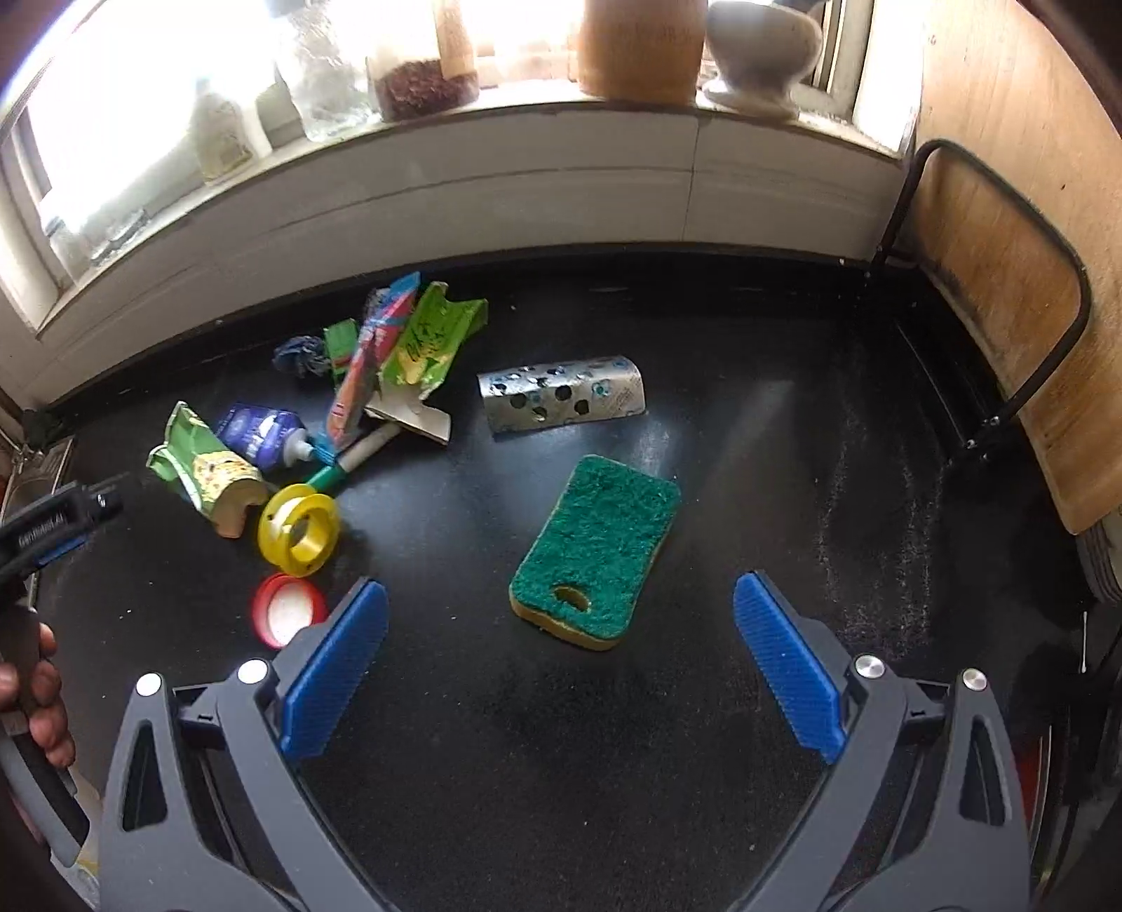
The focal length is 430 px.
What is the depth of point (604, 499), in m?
0.24
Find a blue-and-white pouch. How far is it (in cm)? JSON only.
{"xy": [262, 436], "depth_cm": 27.9}
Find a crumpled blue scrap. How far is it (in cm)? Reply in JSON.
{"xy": [299, 354], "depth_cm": 30.6}
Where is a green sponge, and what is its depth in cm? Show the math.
Pixel: (597, 548)
Endpoints: (556, 636), (628, 466)
Size in pixels = √((628 - 556)² + (636 - 466)²) = 185 px
Real size ≈ 10.3 cm
Distance = focal length × real size / size in pixels = 430 × 10.3 / 185 = 23.9 cm
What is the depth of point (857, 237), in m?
0.32
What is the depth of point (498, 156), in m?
0.26
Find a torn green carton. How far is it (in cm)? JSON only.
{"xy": [428, 350], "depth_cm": 30.4}
